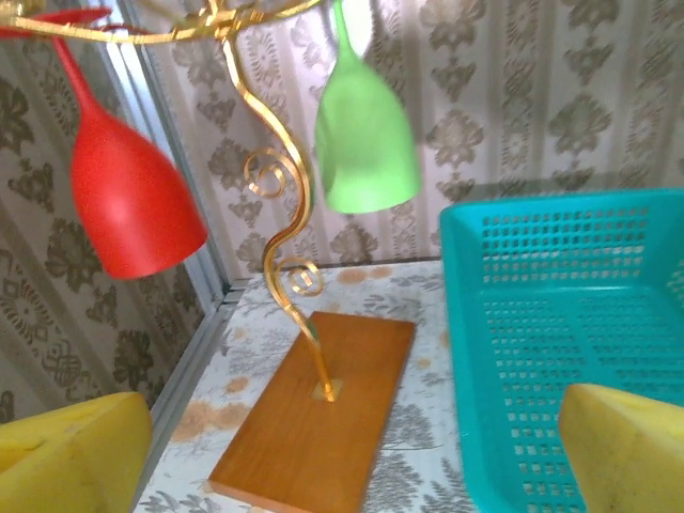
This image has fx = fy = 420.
Pushing the teal basket @ <566, 283> rightward: does that bring it nearer the image centre?
no
A hand reaching in from which edge of the photo is more likely to knock the teal basket @ <566, 283>, left or right?
right
